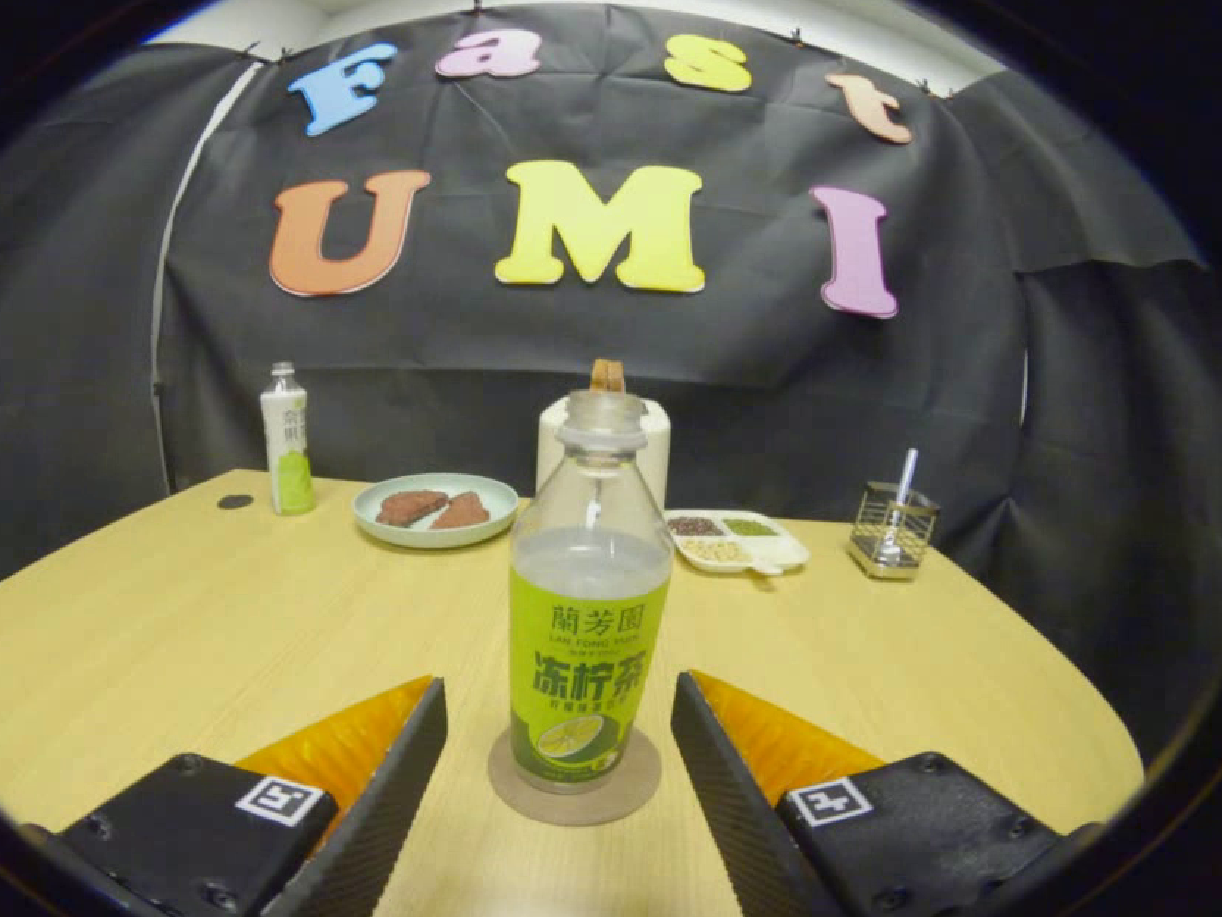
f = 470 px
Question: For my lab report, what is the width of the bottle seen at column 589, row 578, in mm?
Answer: 52 mm

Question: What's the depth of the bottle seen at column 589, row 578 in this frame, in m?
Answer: 0.146 m

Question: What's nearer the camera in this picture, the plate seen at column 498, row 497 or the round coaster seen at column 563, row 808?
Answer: The round coaster

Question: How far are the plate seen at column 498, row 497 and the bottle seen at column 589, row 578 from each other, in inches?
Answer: 17.7 in

